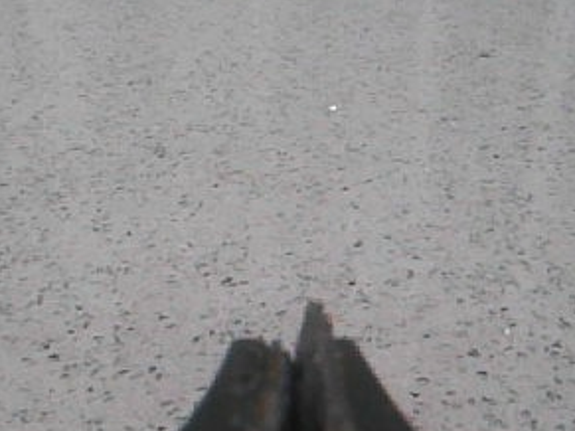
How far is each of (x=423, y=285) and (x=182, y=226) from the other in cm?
7.3

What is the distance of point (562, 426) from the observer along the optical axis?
21.2 centimetres

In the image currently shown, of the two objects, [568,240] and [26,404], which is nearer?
[26,404]

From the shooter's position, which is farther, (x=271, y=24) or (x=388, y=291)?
(x=271, y=24)

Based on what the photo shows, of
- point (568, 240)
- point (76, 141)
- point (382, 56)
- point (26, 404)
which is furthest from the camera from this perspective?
point (382, 56)

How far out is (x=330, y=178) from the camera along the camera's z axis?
1.017 feet

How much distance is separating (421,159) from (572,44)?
0.450 feet

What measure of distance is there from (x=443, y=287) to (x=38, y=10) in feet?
0.914

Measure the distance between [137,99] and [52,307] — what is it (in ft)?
0.443

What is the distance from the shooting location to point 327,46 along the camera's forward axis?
0.416 meters

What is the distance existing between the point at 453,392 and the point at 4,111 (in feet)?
0.683

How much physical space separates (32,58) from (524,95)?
20.0 cm

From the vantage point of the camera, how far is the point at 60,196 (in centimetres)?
29.8

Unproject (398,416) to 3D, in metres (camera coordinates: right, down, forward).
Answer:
(0.011, 0.021, 0.100)

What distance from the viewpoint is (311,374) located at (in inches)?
4.40

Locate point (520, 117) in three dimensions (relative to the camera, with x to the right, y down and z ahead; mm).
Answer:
(85, -36, 353)

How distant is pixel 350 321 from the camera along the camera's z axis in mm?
245

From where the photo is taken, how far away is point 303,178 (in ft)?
1.016

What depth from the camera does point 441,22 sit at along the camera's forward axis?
0.446 meters

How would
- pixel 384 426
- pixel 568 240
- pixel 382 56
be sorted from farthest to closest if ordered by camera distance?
pixel 382 56 > pixel 568 240 > pixel 384 426

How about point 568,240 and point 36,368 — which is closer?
point 36,368

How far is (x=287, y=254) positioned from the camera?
0.272 meters

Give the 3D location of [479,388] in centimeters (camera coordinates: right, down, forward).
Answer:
(4.4, 3.9, 22.2)
